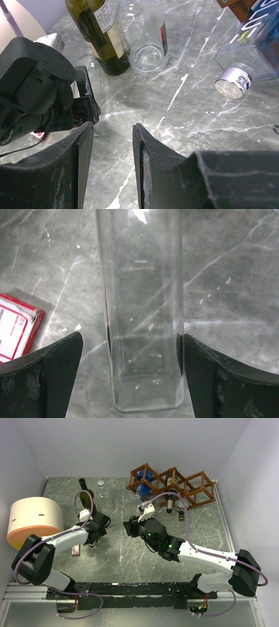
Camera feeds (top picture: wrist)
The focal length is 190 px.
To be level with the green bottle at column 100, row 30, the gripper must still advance 25.0 centimeters.
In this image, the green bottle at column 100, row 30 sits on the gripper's left.
